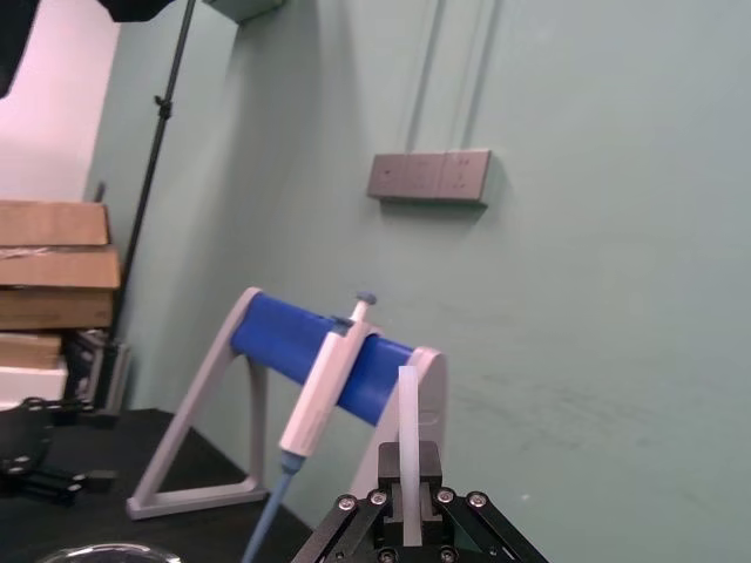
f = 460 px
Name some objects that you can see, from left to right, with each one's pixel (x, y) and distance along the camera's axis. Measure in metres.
- cardboard box: [17, 350], 1.532 m
- cardboard box: [17, 384], 1.485 m
- cardboard box: [59, 269], 1.617 m
- white pipette: [330, 372], 0.383 m
- wall power socket: [458, 176], 0.805 m

